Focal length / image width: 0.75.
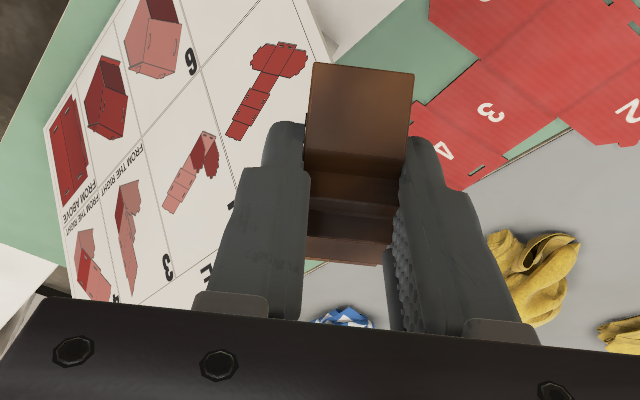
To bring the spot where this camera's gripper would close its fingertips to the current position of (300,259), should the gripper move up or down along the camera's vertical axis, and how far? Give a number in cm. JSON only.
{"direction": "down", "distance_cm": 2.2}

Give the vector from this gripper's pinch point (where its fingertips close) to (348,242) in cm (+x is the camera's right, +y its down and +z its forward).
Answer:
(0.0, 2.3, -0.9)

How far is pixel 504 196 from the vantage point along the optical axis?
64.9cm

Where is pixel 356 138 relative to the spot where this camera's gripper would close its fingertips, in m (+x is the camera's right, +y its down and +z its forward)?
(0.002, -0.007, -0.022)

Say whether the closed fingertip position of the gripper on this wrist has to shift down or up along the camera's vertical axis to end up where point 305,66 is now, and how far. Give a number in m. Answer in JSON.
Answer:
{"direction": "up", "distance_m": 0.070}

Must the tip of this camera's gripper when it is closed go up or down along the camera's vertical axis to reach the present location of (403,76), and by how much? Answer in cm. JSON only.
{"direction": "up", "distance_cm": 2.3}

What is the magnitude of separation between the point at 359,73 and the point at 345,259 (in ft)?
0.18

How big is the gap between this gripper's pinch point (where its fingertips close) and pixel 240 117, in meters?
0.20

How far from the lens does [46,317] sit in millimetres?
63

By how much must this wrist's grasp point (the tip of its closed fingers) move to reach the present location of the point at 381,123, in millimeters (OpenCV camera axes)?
(8, -11, -22)

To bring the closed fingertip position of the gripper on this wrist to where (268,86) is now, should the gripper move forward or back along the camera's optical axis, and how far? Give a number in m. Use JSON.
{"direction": "forward", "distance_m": 0.161}

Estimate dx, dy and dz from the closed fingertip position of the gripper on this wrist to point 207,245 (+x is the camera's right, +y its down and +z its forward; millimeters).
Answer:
(-92, 44, 206)

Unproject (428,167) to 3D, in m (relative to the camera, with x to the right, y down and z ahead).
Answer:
(0.029, -0.009, 0.129)

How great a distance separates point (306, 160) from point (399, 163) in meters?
0.03

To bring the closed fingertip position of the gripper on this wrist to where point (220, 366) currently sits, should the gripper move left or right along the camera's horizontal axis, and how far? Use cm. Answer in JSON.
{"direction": "left", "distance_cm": 2.1}

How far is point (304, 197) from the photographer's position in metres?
0.11

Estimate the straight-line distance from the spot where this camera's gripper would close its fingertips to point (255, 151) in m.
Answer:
0.18

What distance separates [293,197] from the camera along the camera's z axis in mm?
111

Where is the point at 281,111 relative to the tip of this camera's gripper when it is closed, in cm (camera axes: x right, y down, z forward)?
(-3.3, -4.6, 15.2)

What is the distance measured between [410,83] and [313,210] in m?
0.04
